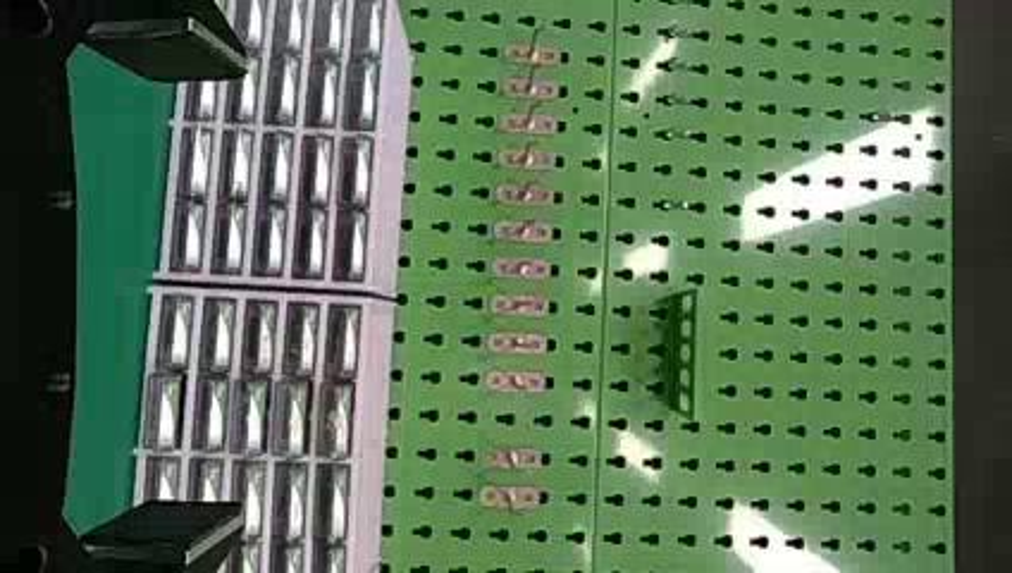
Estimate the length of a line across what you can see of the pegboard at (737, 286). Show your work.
Real size ~ 76.4 cm
Edge pixels: (402, 286), (951, 286)
Size in pixels = 951 - 402 = 549 px
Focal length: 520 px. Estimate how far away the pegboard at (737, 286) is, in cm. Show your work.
Distance from the camera = focal length * real size / size in pixels = 520 * 76.4 / 549 = 72.4 cm
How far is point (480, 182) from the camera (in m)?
0.70
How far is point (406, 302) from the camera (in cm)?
69.6
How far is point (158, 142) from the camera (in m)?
0.52
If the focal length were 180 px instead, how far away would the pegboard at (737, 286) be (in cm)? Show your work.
Distance from the camera = focal length * real size / size in pixels = 180 * 76.4 / 549 = 25.0 cm
